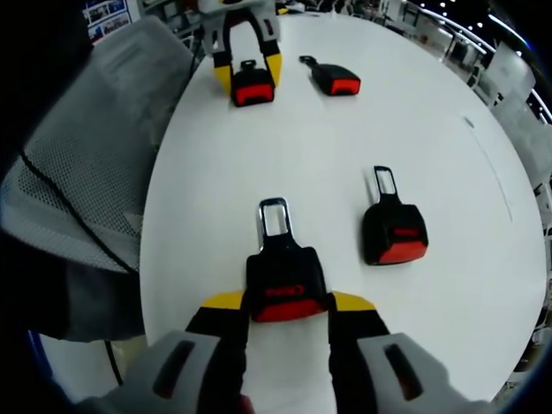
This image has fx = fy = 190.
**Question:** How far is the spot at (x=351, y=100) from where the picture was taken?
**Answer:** The depth is 213 mm.

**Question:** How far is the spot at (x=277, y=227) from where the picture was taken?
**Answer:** The depth is 146 mm.

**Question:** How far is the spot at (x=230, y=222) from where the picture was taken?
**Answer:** The depth is 149 mm.

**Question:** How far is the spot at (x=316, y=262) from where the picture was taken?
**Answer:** The depth is 118 mm.

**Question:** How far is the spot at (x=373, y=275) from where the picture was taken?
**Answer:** The depth is 127 mm.

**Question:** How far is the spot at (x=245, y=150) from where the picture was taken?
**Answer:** The depth is 178 mm.

